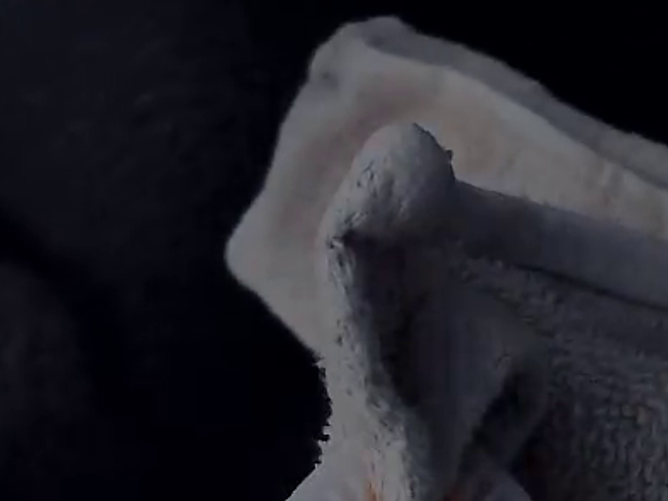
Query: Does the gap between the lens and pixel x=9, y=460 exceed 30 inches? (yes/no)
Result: No.
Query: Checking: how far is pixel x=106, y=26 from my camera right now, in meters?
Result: 0.407 meters.
